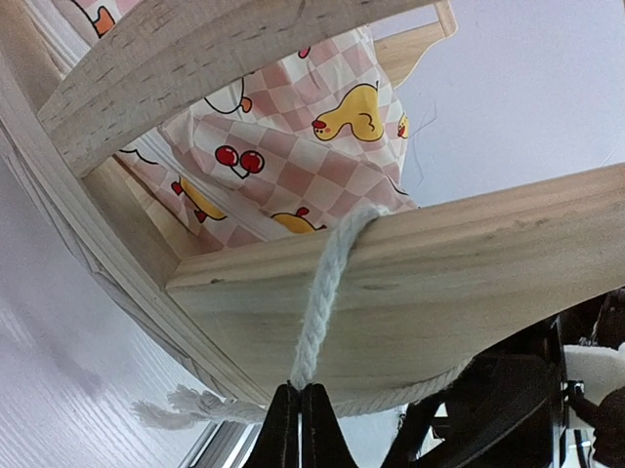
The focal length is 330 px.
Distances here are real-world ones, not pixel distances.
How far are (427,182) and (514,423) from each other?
0.752 meters

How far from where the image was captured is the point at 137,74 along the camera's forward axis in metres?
0.060

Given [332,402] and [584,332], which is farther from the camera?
[584,332]

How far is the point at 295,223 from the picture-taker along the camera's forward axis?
0.558ft

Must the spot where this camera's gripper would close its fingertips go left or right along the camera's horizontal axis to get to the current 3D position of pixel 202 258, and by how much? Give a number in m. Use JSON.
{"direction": "left", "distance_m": 0.036}

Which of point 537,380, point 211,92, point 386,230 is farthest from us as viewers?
point 537,380

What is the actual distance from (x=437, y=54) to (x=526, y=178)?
14.69 inches

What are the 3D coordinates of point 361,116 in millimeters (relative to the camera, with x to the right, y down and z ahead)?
(33, -64, 180)

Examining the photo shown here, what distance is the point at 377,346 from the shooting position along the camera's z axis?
0.326 feet

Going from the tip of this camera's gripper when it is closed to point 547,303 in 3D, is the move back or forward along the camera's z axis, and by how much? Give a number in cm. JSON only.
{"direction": "back", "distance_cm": 2.0}

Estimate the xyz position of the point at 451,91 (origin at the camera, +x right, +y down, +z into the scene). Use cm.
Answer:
(34.4, -31.9, 67.6)

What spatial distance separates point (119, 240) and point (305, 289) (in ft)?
0.209

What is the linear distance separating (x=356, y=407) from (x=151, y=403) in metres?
0.174

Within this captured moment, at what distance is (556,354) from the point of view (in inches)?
4.62

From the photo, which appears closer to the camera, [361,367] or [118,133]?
[118,133]

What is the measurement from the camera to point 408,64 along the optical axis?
1.582 feet

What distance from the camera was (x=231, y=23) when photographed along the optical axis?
50 millimetres

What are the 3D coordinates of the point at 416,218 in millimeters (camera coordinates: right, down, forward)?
(29, -2, 81)

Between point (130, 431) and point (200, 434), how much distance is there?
0.073 metres

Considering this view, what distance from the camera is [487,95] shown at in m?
0.647

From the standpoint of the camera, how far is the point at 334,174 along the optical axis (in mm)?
171

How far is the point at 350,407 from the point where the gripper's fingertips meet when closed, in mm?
43

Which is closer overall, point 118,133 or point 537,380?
point 118,133

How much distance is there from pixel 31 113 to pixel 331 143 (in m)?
0.150

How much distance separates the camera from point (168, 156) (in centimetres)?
14.2

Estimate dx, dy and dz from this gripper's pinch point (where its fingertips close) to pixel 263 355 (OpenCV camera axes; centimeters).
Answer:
(-1.5, -0.4, 2.9)

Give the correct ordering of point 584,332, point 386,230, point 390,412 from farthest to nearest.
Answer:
point 390,412
point 584,332
point 386,230
